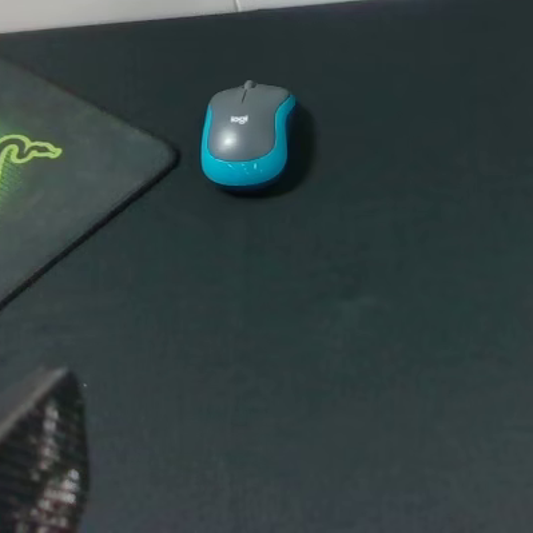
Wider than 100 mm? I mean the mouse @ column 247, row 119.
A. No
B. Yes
A
